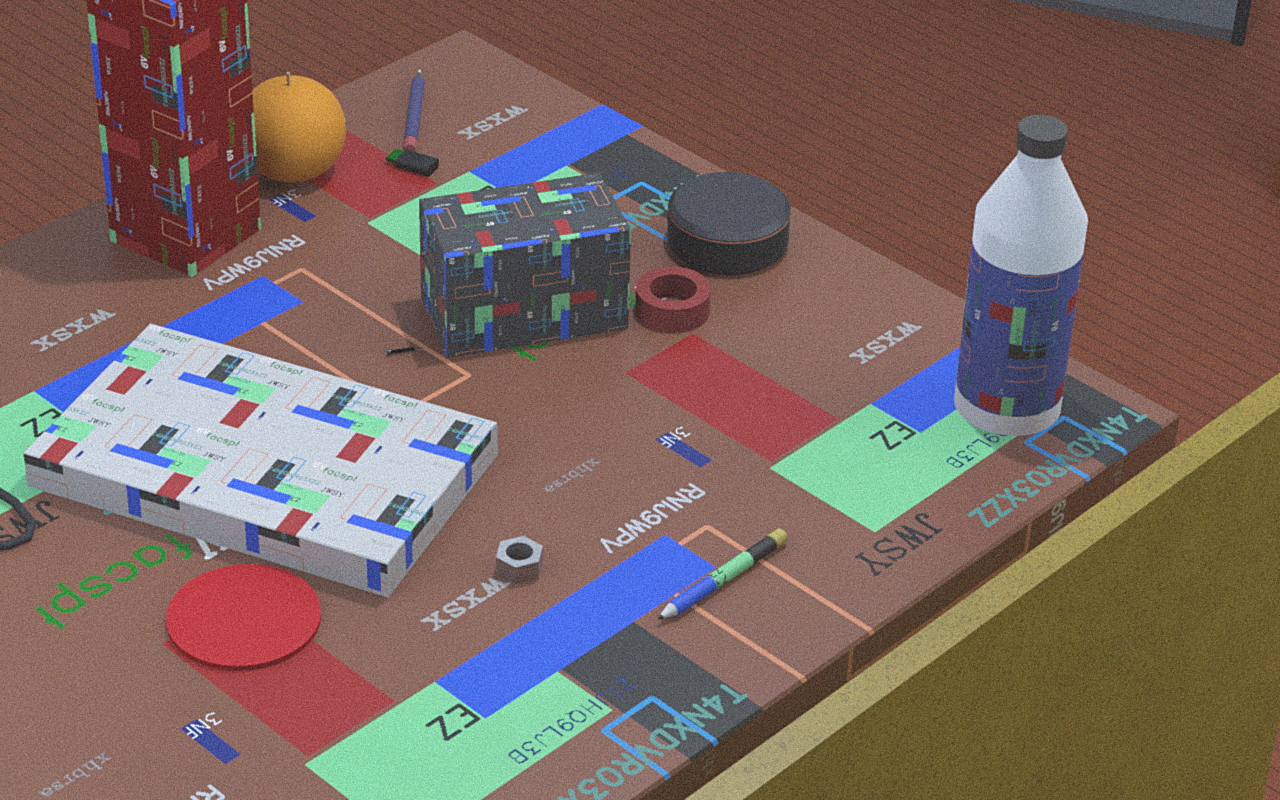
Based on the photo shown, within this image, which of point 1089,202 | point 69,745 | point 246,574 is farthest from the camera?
point 1089,202

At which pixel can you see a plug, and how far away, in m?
[413,162], 2.092 m

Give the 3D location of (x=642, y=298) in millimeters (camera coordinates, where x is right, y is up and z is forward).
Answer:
(2, 68, 1946)

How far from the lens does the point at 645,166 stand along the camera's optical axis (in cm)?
211.2

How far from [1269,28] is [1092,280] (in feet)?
2.133

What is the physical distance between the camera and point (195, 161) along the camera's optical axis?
1.939 meters

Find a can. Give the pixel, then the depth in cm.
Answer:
(728, 223), 199.2 cm

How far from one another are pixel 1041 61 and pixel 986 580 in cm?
194.9

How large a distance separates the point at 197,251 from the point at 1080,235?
0.601 metres

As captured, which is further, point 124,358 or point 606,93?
point 606,93

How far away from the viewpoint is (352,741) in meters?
1.628

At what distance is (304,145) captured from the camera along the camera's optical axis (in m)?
2.039

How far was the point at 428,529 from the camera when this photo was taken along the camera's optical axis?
1.757 meters

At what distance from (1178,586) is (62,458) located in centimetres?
67.9

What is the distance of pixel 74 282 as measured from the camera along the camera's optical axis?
6.482ft

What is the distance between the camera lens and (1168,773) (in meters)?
1.855

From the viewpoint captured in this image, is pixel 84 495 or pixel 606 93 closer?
pixel 84 495

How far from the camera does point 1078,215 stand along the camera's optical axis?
1791 millimetres

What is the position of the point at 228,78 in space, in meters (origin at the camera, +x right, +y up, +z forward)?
(-0.274, 0.214, 1.937)
